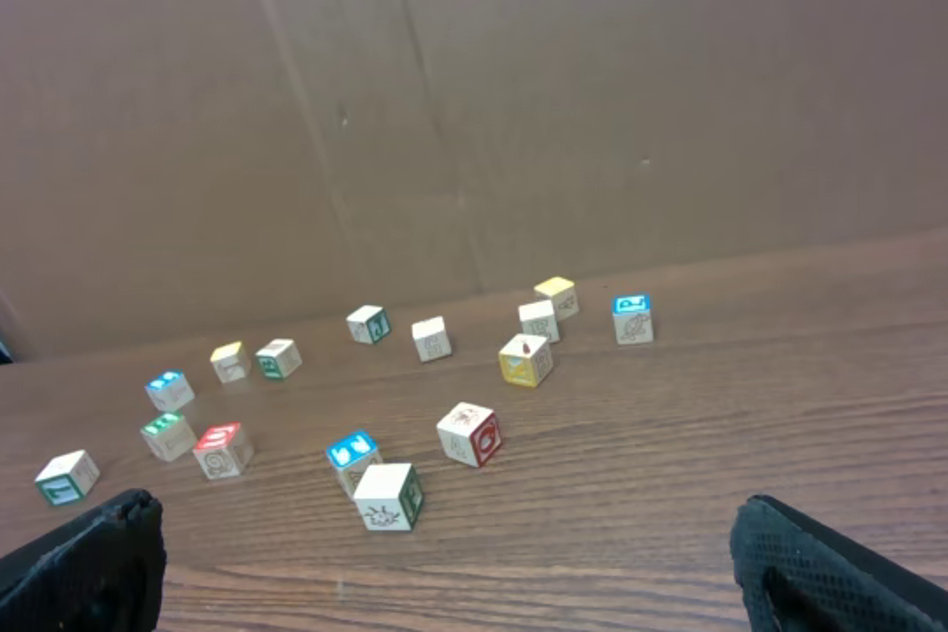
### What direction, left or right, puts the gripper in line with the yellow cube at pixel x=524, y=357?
right

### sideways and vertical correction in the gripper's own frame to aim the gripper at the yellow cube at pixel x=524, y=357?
right by 4.7cm; down by 14.6cm

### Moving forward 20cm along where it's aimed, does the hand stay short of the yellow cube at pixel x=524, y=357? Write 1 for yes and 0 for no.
1

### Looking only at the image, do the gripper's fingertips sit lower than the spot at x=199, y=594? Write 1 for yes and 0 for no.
0

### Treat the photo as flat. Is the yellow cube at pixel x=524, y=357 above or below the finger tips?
above

